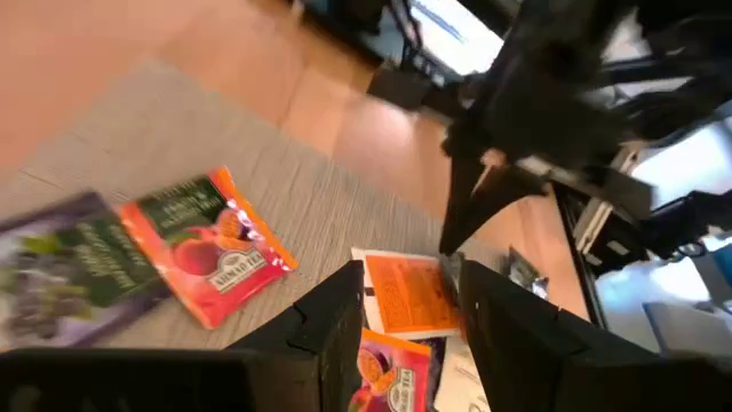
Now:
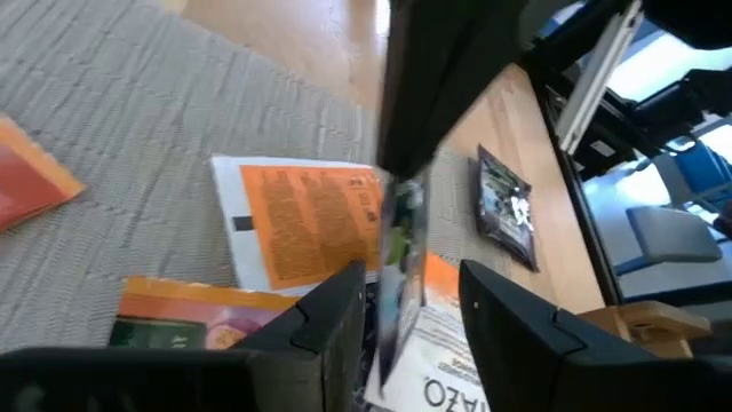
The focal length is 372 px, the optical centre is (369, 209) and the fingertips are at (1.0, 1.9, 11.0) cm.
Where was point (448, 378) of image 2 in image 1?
[482, 405]
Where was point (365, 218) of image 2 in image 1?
[435, 294]
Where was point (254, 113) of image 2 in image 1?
[371, 221]
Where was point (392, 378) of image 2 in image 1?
[438, 398]
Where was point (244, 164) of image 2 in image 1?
[367, 254]
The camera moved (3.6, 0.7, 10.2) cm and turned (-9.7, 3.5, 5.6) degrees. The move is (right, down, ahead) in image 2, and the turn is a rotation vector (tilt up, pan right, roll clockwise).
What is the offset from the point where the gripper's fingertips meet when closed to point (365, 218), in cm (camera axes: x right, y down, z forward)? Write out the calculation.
In image 1: (435, 294)
Lens distortion: small
With the camera's turn undone = (435, 294) rotated by (9.7, -3.5, -5.6) degrees = (415, 224)
Disparity in x = 415 − 365 = 50 px
Pixels from centre = 415 − 369 = 46 px
Depth = (focal length × move right − pixels from centre × move ahead) ÷ disparity = (372 × 3.6 − 46 × 10.2) ÷ 50 = (1339.2 − 469.2) ÷ 50 = 870 ÷ 50 = 17.4 cm
Right of the camera = (x − centre x) × depth ÷ focal length = (365 − 369) × 17.4 ÷ 372 = -0.2 cm
Down from the camera = (y − centre y) × depth ÷ focal length = (218 − 209) × 17.4 ÷ 372 = 0.4 cm
From the fingertips = (right, down, depth) − fingertips = (-0.2, 0.4, 17.4) − (1.0, 1.9, 11.0) = (-1.2, -1.5, 6.4) cm
Would the fingertips close on that exact spot? no
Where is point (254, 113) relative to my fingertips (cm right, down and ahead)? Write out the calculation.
In image 1: (371, 221)
Lens distortion: small
With the camera's turn undone = (371, 221) rotated by (9.7, -3.5, -5.6) degrees = (346, 159)
Disparity in x = 346 − 254 = 92 px
Pixels from centre = 346 − 369 = -23 px
Depth = (focal length × move right − pixels from centre × move ahead) ÷ disparity = (372 × 3.6 − (-23) × 10.2) ÷ 92 = (1339.2 − (-234.6)) ÷ 92 = 1573.8 ÷ 92 = 17.1 cm
Right of the camera = (x − centre x) × depth ÷ focal length = (254 − 369) × 17.1 ÷ 372 = -5.3 cm
Down from the camera = (y − centre y) × depth ÷ focal length = (113 − 209) × 17.1 ÷ 372 = -4.4 cm
From the fingertips = (right, down, depth) − fingertips = (-5.3, -4.4, 17.1) − (1.0, 1.9, 11.0) = (-6.3, -6.3, 6.1) cm
Would the fingertips close on that exact spot? no
